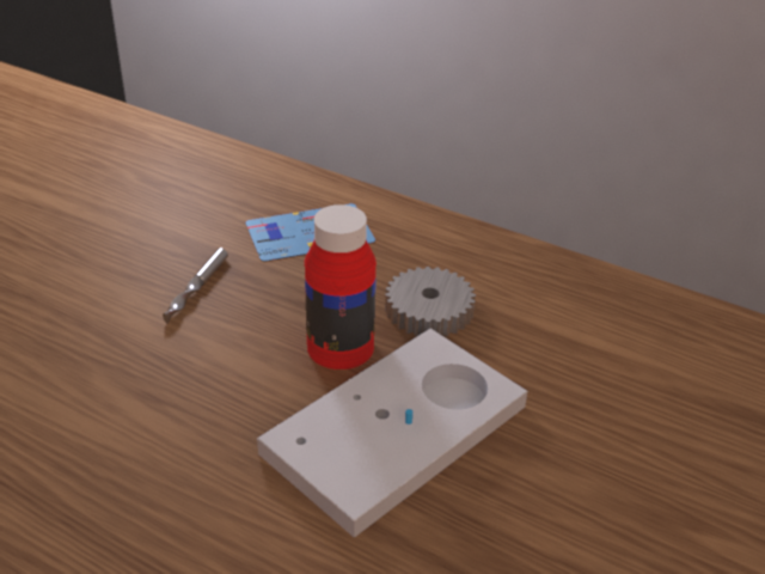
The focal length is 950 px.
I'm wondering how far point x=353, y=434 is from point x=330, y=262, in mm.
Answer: around 98 millimetres
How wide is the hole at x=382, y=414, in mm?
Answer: around 8 millimetres
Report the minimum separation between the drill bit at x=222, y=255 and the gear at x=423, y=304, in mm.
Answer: around 120 millimetres
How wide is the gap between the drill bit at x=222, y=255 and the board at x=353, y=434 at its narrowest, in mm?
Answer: around 128 millimetres
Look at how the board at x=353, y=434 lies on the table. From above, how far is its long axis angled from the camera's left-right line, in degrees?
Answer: around 44°
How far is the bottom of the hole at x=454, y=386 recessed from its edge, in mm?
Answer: around 12 millimetres
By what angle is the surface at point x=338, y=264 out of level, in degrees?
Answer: around 66°
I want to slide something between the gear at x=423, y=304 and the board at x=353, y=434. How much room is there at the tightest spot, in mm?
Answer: around 5 millimetres
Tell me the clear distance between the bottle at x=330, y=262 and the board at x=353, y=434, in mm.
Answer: around 15 millimetres
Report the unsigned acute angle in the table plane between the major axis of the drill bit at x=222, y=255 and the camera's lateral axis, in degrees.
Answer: around 70°
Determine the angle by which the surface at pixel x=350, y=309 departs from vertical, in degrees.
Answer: around 0°
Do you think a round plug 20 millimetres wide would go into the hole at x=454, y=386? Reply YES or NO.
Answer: YES
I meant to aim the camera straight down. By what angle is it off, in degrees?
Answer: around 53°
